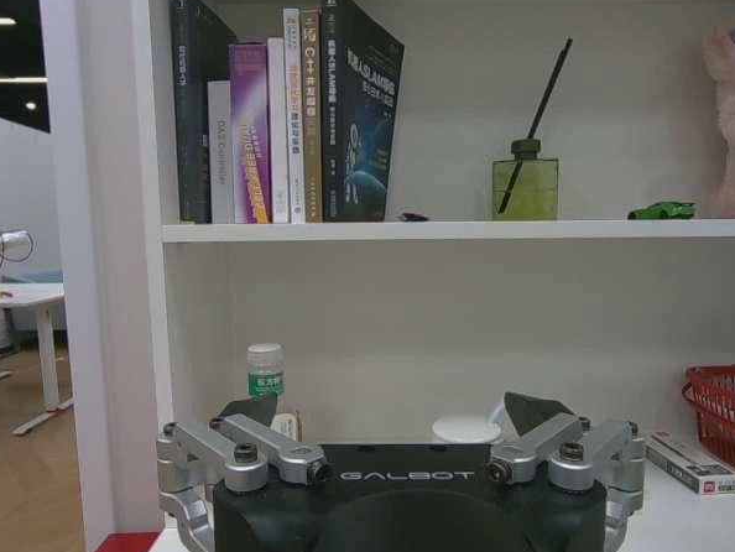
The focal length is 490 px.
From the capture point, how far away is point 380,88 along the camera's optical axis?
66.9 centimetres

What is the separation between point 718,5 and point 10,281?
4842mm

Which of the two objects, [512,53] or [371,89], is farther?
[512,53]

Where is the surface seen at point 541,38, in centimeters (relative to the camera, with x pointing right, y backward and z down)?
(25.8, -73.2, -35.2)

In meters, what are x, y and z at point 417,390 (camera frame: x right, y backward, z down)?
(0.081, -0.782, 0.185)

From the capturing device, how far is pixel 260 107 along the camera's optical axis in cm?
56.3

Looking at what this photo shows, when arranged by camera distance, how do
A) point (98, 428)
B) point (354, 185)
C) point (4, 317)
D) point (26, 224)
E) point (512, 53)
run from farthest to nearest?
point (26, 224) → point (4, 317) → point (98, 428) → point (512, 53) → point (354, 185)

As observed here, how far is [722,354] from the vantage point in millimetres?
781

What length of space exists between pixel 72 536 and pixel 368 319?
5.611 feet

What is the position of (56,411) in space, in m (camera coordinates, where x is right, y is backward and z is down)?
(-1.907, -2.945, 0.831)

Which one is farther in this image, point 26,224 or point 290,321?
point 26,224

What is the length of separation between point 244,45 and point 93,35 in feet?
1.142

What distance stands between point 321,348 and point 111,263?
1.171 feet

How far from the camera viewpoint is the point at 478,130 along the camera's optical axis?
74.6 cm

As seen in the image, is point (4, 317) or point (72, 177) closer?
point (72, 177)

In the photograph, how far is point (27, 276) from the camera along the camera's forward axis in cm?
411.2

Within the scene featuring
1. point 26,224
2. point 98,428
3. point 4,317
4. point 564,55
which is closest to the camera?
point 564,55

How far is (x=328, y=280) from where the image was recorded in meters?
0.765

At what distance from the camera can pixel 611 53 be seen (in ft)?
2.416

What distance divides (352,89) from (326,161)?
3.93 inches

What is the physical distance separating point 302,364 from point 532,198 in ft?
1.406

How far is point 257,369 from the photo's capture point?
55.6 cm

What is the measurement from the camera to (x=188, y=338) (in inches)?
23.20
